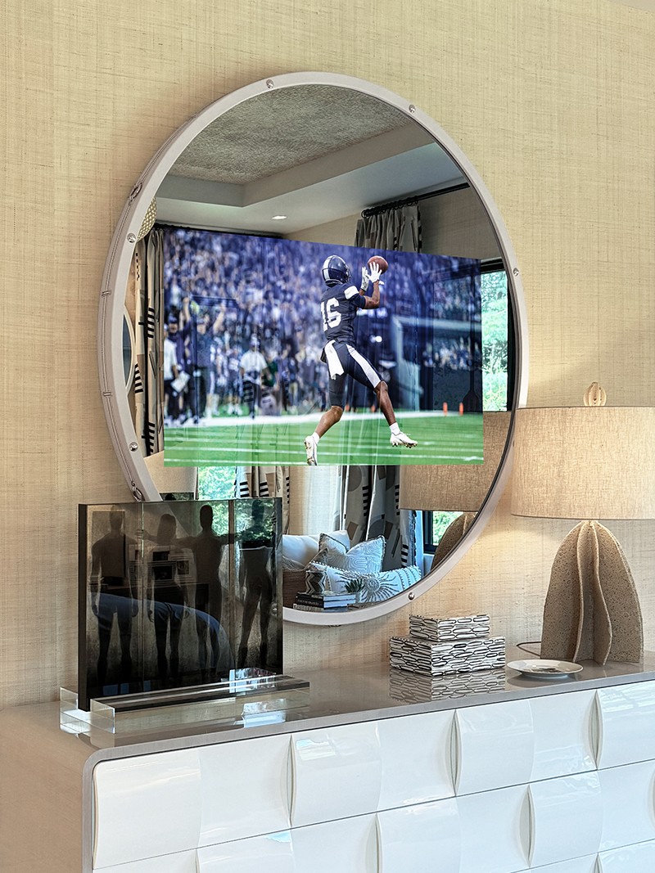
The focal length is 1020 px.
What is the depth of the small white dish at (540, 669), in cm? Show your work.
Edges: (508, 668), (582, 668)
Actual size ≈ 13.3 cm
Size in the image = 582 - 508 = 74 px
Depth = focal length · actual size / size in the image = 1020 · 13.3 / 74 = 183.3 cm
